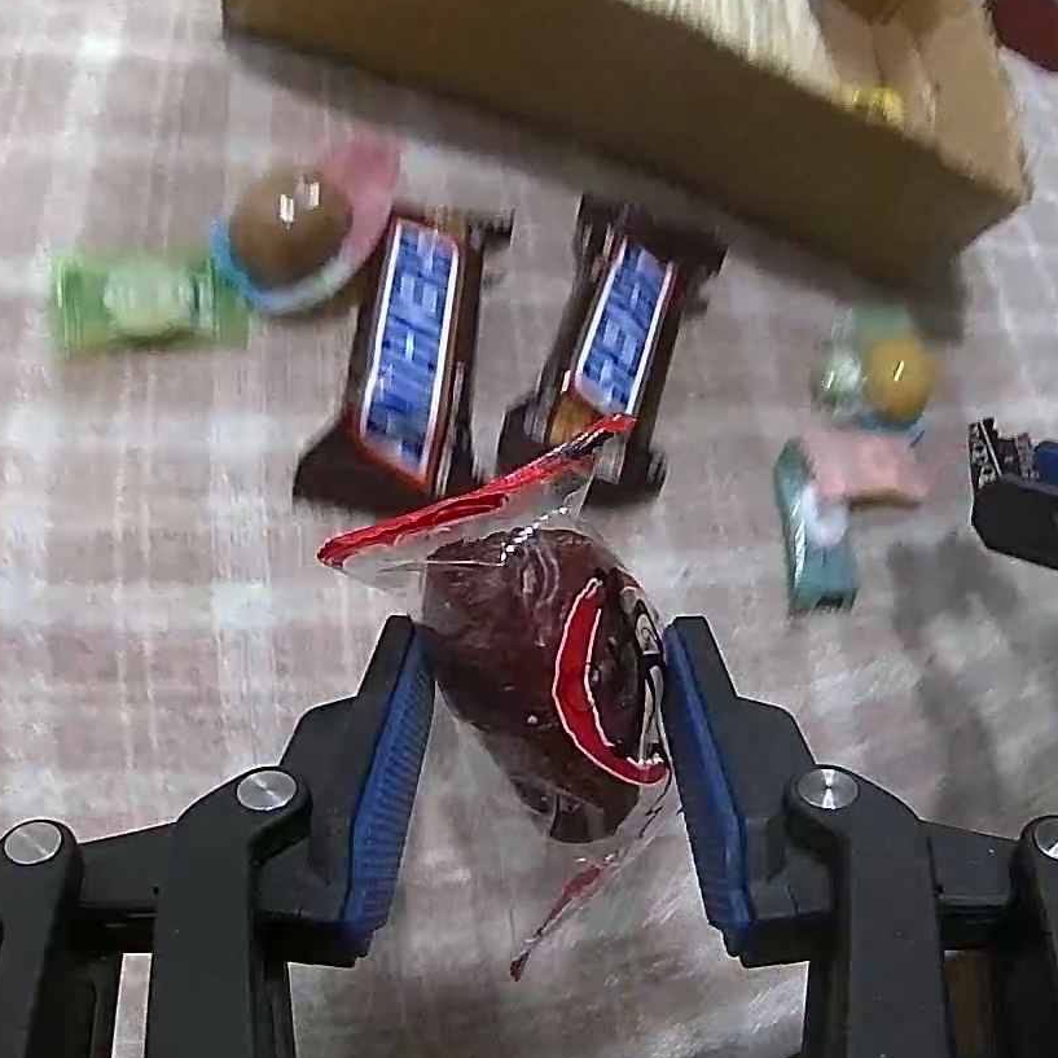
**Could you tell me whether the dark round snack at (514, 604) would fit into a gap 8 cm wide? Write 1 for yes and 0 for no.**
1

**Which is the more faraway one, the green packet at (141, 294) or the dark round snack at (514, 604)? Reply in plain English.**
My answer is the green packet.

